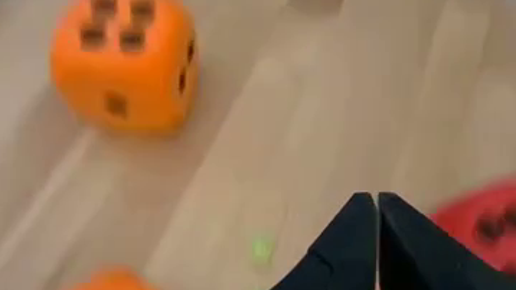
Prompt: Is the tiny translucent orange die @ (124, 45) positioned on the right or on the left of the red die @ (512, 221), as seen in the image?
Response: Left

Prompt: Which direction in the image, down or up, should the tiny translucent orange die @ (124, 45) be moved toward the red die @ (512, 221)?
Response: Down

